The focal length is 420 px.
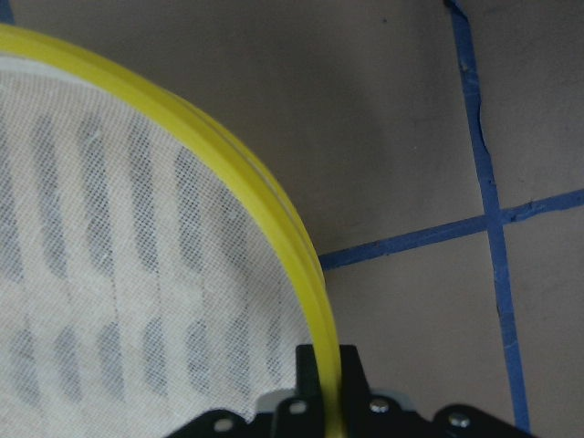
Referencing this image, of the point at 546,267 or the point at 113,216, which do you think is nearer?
the point at 113,216

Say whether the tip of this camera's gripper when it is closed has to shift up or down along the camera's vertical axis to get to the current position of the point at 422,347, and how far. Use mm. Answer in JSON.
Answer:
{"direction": "down", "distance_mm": 21}

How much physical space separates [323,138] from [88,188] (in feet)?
0.407

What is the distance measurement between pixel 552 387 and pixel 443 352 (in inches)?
3.14

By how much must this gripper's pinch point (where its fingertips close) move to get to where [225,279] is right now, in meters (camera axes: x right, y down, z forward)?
(-0.042, -0.031, 0.029)

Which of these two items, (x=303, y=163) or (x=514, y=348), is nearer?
(x=303, y=163)

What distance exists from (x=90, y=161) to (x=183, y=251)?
0.182 feet

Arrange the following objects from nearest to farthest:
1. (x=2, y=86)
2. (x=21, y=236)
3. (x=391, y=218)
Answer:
(x=2, y=86) → (x=21, y=236) → (x=391, y=218)

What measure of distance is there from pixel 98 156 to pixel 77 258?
0.050 meters

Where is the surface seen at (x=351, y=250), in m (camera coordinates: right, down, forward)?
(0.035, 0.018, 0.251)

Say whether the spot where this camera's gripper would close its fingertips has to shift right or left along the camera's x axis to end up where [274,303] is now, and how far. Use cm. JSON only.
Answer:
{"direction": "left", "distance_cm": 2.0}

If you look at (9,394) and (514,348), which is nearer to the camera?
(9,394)

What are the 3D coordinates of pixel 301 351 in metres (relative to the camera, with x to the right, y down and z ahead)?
(0.003, 0.047, 0.152)

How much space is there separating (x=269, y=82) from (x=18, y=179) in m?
0.132

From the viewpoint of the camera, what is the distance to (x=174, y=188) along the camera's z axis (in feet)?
0.596

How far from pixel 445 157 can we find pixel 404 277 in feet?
0.247

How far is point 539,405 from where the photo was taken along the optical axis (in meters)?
0.276

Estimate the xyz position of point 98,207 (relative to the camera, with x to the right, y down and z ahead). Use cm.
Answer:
(-8.7, -0.6, 18.9)

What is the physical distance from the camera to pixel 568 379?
275mm

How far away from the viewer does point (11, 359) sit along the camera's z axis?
0.205 metres

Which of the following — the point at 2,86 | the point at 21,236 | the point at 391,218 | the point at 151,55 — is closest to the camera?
the point at 2,86

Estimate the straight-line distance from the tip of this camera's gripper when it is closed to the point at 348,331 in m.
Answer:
0.101

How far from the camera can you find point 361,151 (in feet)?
0.797

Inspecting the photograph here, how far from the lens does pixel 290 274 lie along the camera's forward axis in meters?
0.132

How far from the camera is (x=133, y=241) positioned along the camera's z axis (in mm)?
192

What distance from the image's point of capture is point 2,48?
4.98 inches

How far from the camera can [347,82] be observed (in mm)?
237
